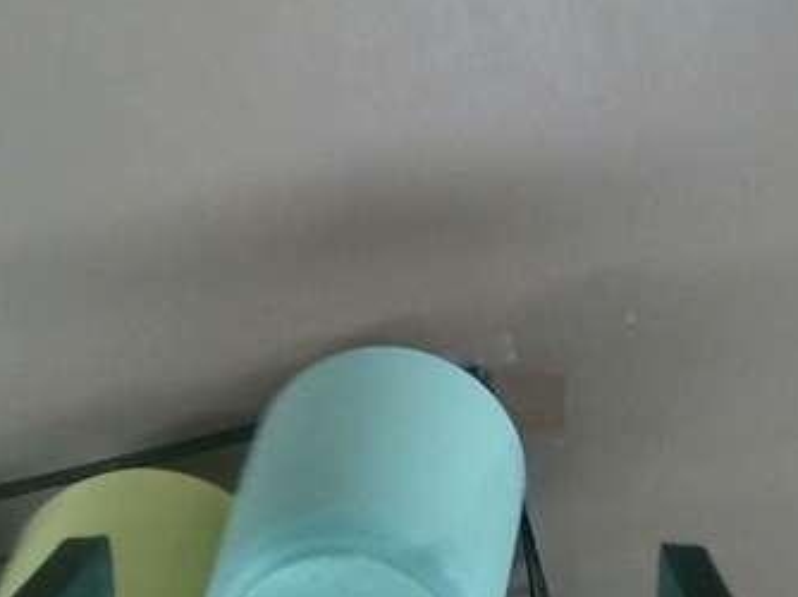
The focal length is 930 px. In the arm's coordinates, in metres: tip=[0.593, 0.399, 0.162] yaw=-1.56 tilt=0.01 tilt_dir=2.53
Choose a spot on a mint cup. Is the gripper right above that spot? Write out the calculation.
Mint cup: at (366, 595)
Spot straight below the gripper: (402, 502)
Error right in the picture ≈ -0.006 m
Error up in the picture ≈ -0.015 m
Picture right, in the arm's axes = (cos(yaw), sin(yaw)) = (cos(-1.56), sin(-1.56)) = (0.011, -1.000)
Picture up, in the arm's axes = (-sin(yaw), cos(yaw)) = (1.000, 0.011)
Move = error right × picture right + error up × picture up = -0.006 × (0.011, -1.000) + (-0.015) × (1.000, 0.011) = (-0.015, 0.006) m
Target = tip + move = (0.593, 0.399) + (-0.015, 0.006) = (0.578, 0.405) m
Distance to move = √((-0.015)² + 0.006²) = 0.016 m
Lined up (within 0.02 m)? 0.016 < 0.02, so yes
